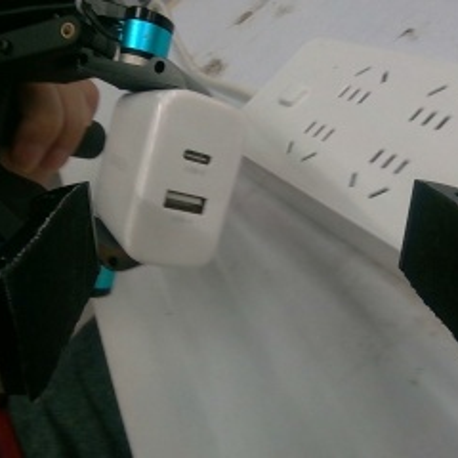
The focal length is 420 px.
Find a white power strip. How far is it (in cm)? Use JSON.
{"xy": [373, 119], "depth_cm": 18.9}
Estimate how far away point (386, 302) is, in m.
0.171
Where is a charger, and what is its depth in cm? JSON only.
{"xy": [174, 144], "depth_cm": 11.7}
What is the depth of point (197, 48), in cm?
38.9
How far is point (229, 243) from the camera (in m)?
0.235
